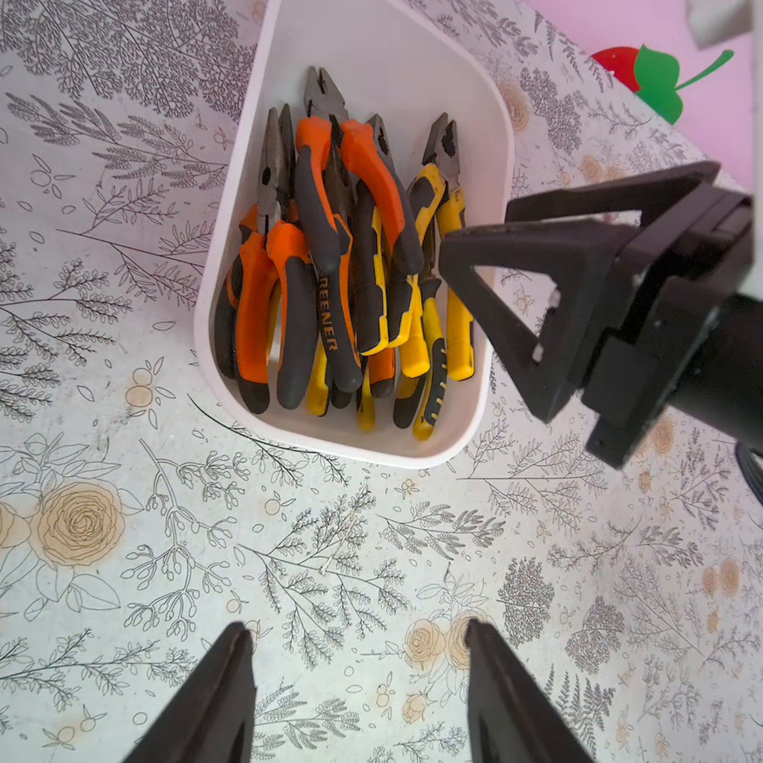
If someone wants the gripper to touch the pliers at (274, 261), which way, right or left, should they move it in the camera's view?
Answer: left
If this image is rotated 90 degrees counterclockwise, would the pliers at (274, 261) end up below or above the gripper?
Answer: below
